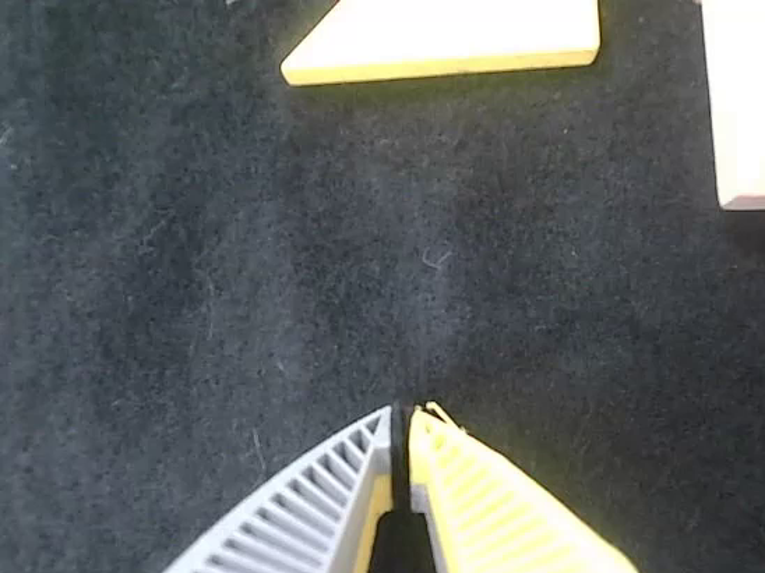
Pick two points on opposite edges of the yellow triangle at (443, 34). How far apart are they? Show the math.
Actual size ≈ 6.4 cm
Edge pixels: (297, 44), (599, 24)
Size in pixels = sqrt((599 - 297)^2 + (44 - 24)^2) = 303 px
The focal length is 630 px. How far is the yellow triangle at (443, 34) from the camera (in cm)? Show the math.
Distance from the camera = focal length * actual size / size in pixels = 630 * 6.4 / 303 = 13.3 cm
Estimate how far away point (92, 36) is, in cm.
14.2
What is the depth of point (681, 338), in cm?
12.9
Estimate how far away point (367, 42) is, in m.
0.135
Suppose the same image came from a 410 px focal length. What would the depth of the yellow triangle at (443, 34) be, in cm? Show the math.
Distance from the camera = focal length * actual size / size in pixels = 410 * 6.4 / 303 = 8.7 cm
